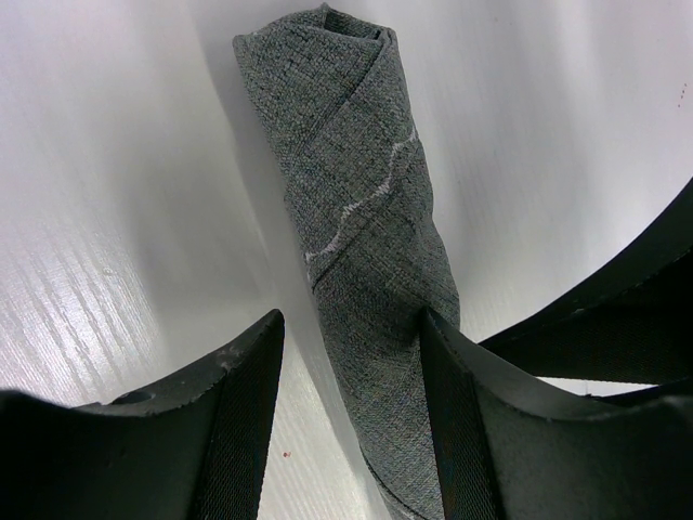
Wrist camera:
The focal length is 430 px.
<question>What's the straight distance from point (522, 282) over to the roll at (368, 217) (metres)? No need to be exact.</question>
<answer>0.11 m</answer>
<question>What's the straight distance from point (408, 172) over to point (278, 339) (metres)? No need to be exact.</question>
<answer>0.07 m</answer>
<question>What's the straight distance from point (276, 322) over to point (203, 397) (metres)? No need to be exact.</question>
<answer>0.06 m</answer>
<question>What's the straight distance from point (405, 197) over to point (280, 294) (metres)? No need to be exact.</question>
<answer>0.06 m</answer>
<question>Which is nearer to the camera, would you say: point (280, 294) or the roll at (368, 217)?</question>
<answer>the roll at (368, 217)</answer>
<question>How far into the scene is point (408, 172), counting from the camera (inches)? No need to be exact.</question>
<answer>5 in</answer>
